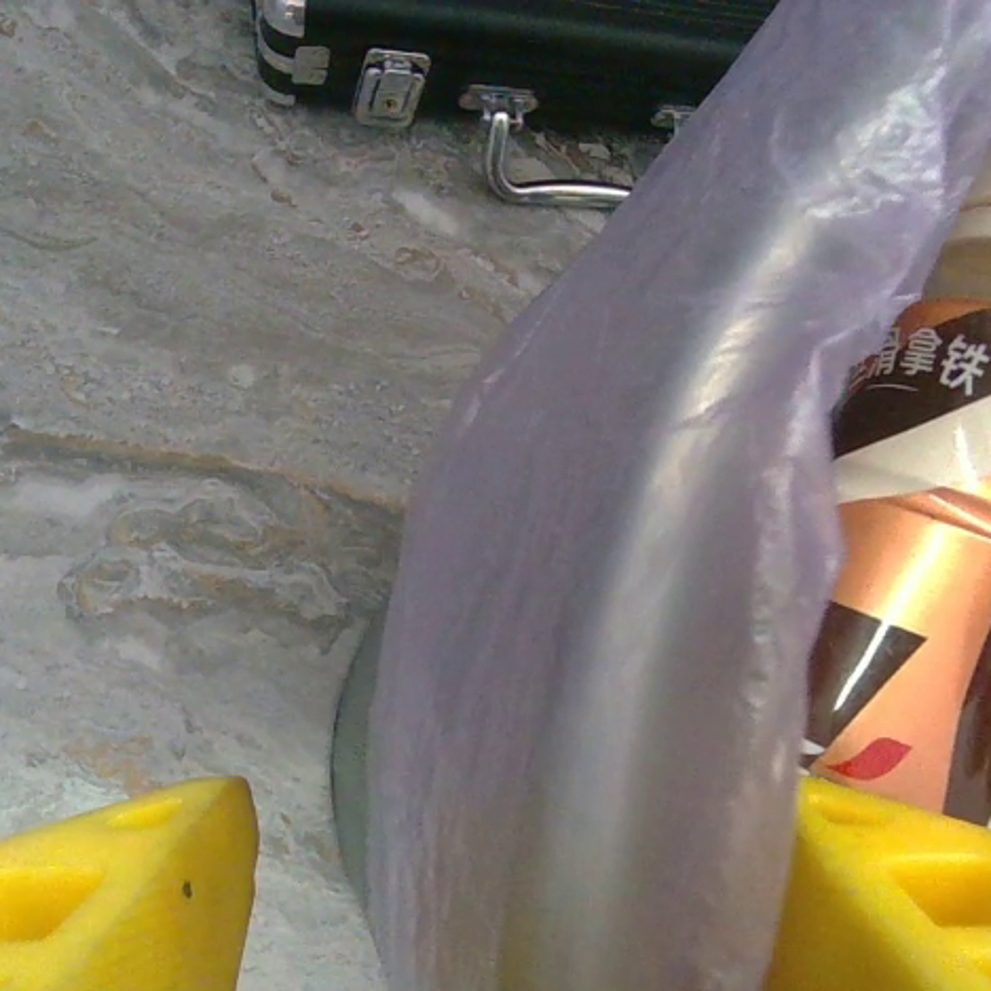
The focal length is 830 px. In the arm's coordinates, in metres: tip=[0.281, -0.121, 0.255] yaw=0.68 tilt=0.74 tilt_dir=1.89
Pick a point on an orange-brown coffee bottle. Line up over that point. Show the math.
Orange-brown coffee bottle: at (983, 427)
Spot straight below the gripper: (491, 820)
Gap right in the image ≈ 0.059 m
Gap up in the image ≈ 0.046 m
Image right, in the arm's axes = (cos(yaw), sin(yaw)) = (cos(0.68), sin(0.68)) = (0.778, 0.629)
Image up, in the arm's axes = (-sin(yaw), cos(yaw)) = (-0.629, 0.778)
Move = gap right × image right + gap up × image up = 0.059 × (0.778, 0.629) + 0.046 × (-0.629, 0.778) = (0.017, 0.073) m
Goal = tip + move = (0.281, -0.121) + (0.017, 0.073) = (0.298, -0.048) m
Distance to move = √(0.017² + 0.073²) = 0.075 m
Already lined up (within 0.02 m)? 0.075 ≥ 0.02, so no
